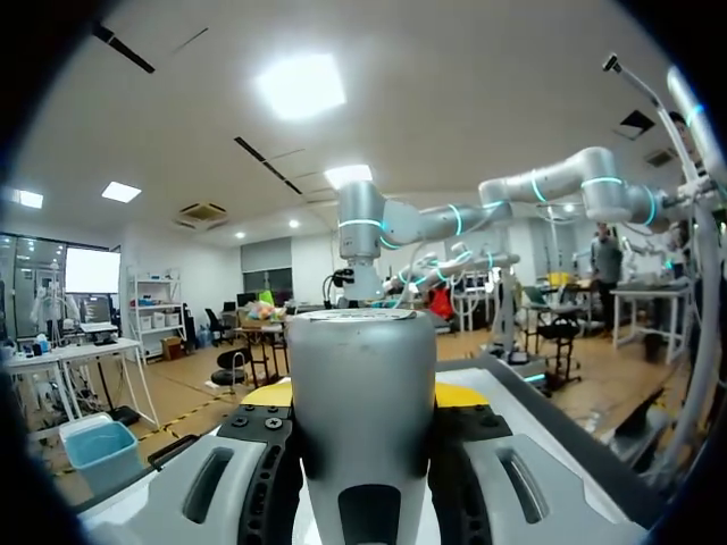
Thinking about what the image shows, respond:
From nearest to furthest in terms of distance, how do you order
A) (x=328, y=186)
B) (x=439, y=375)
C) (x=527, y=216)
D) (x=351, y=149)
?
(x=439, y=375), (x=351, y=149), (x=328, y=186), (x=527, y=216)

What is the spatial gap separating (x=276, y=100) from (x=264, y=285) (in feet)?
14.551

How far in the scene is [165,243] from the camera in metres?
3.463

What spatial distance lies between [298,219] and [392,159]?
240.1 centimetres

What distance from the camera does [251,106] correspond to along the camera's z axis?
1.456 metres

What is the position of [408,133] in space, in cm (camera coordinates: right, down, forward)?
(42.2, -158.8, 221.5)

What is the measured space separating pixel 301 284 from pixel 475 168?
13.383 feet

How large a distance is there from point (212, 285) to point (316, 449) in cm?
585.6

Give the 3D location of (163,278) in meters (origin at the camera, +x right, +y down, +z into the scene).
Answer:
(-3.908, -0.041, 3.319)

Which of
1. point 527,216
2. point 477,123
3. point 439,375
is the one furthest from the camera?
point 527,216

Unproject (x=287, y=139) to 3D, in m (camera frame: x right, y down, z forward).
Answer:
(-0.840, -1.470, 2.078)

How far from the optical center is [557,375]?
1.526 meters

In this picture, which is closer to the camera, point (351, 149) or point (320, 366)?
point (320, 366)

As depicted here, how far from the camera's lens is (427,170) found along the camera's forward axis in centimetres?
310.8

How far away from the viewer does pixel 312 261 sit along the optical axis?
16.819 ft

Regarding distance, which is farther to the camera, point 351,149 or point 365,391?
point 351,149

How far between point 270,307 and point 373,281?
76.13 inches

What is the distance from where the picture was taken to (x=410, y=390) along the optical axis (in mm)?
68

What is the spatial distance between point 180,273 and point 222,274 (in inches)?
49.46

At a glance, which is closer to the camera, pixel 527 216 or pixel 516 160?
pixel 516 160

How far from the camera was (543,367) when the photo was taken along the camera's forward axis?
1.555 m

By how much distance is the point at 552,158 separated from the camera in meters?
2.344

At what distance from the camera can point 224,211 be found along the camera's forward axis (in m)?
3.548
